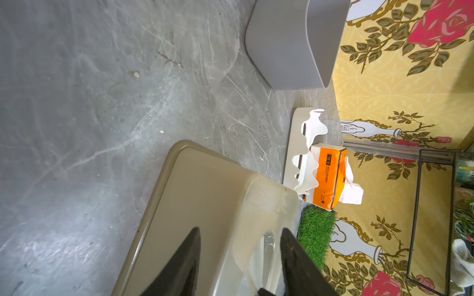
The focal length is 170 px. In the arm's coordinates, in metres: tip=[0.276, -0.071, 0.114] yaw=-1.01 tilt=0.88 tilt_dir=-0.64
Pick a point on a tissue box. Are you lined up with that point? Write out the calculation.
Tissue box: at (329, 174)
Where the gripper would land, going straight down: (159, 184)
Offset right in the picture ≈ 0.407 m
Offset up in the picture ≈ -0.088 m (measured in the arm's xy plane; from this camera angle, the point appears above the landing spot)
Picture right, in the arm's axes = (cos(yaw), sin(yaw)) = (cos(-1.01), sin(-1.01)) = (0.532, -0.847)
Picture up, in the arm's axes = (-sin(yaw), cos(yaw)) = (0.847, 0.532)
Move = offset right × picture right + offset up × picture up = 0.407 × (0.532, -0.847) + (-0.088) × (0.847, 0.532) = (0.142, -0.392) m
Target = tip + move = (0.276, -0.071) + (0.142, -0.392) = (0.418, -0.463) m
Distance to move = √(0.142² + (-0.392)²) = 0.417 m
Lined up (within 0.02 m)? 0.417 ≥ 0.02, so no
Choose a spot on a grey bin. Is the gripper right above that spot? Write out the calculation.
Grey bin: at (293, 35)
Where the gripper would land, going straight down: (159, 184)
Offset right in the picture ≈ 0.123 m
Offset up in the picture ≈ 0.141 m
Picture right, in the arm's axes = (cos(yaw), sin(yaw)) = (cos(-1.01), sin(-1.01)) = (0.532, -0.847)
Picture up, in the arm's axes = (-sin(yaw), cos(yaw)) = (0.847, 0.532)
Move = offset right × picture right + offset up × picture up = 0.123 × (0.532, -0.847) + 0.141 × (0.847, 0.532) = (0.185, -0.029) m
Target = tip + move = (0.276, -0.071) + (0.185, -0.029) = (0.461, -0.100) m
Distance to move = √(0.185² + (-0.029)²) = 0.187 m
Lined up (within 0.02 m)? 0.187 ≥ 0.02, so no
